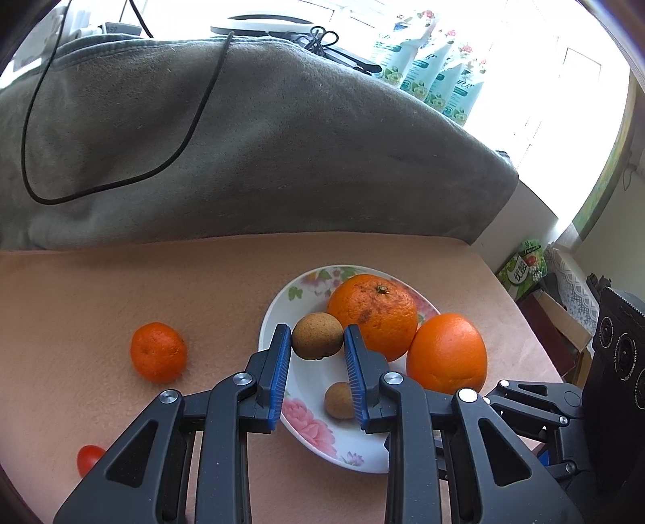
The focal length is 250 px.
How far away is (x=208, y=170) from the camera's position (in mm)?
161

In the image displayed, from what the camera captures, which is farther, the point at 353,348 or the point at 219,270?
the point at 219,270

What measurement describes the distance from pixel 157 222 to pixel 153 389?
131mm

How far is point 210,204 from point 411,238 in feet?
0.91

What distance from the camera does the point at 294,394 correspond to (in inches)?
5.59

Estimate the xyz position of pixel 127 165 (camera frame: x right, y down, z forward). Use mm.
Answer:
(-146, -78, 136)

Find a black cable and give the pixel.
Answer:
(123,183)

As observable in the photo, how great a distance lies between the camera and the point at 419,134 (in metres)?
0.21

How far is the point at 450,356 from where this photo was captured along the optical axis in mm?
138

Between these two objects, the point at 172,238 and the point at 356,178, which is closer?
the point at 172,238

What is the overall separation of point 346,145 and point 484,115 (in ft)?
1.89

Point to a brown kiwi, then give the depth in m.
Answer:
(317,335), 0.115 m

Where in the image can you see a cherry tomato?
(90, 458)

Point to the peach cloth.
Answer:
[101,290]

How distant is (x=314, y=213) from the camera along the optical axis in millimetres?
249

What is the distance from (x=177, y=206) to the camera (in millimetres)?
169

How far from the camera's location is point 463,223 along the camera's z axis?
372mm

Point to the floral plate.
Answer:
(278, 315)

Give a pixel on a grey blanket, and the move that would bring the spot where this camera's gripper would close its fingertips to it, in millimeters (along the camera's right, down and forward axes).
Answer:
(242, 141), offset (-55, -126, 28)

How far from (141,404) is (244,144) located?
7.77 inches

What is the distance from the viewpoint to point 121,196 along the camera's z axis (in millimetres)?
147

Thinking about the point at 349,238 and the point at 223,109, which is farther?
the point at 349,238

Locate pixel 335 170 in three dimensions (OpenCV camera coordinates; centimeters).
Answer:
(1.5, -8.8, 21.1)
